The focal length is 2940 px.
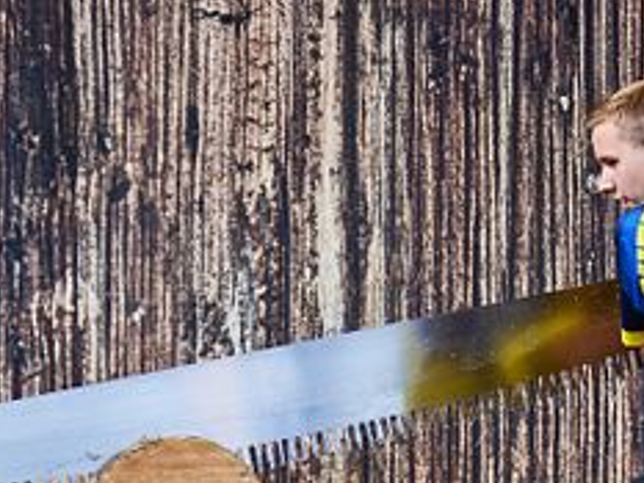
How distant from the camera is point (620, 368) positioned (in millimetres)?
8094

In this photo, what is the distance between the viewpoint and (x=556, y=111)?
8141 mm

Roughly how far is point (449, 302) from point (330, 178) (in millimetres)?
471

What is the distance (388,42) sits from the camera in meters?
8.09

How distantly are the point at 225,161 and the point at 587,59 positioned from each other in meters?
1.05

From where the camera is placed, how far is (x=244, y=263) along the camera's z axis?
800 cm

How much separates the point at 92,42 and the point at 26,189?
44 centimetres

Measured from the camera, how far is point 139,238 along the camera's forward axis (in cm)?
797

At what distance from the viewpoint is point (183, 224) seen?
799 cm

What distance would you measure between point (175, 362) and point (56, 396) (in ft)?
3.67

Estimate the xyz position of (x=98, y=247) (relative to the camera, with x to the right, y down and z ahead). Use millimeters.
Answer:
(-605, 15, 7956)

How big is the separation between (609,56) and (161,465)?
207 cm

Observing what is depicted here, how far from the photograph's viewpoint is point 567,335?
7716 mm

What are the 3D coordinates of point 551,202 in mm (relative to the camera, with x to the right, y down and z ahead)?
(634, -107, 8126)

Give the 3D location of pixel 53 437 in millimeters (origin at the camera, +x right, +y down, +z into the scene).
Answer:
(-621, 454, 6801)

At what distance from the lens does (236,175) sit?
26.3 feet

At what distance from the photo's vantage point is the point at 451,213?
8089 millimetres

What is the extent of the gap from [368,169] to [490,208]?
14.0 inches
